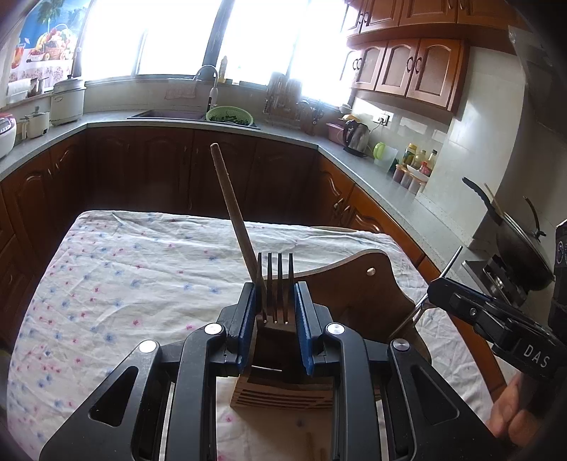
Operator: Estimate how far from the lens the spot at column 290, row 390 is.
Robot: 0.116 m
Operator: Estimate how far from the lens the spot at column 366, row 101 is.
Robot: 1.555 m
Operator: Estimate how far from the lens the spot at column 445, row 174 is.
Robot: 0.705 m
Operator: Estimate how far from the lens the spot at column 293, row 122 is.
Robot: 1.467 m
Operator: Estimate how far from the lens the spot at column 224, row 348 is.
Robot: 0.075 m
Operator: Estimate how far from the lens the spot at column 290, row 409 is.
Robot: 0.174 m
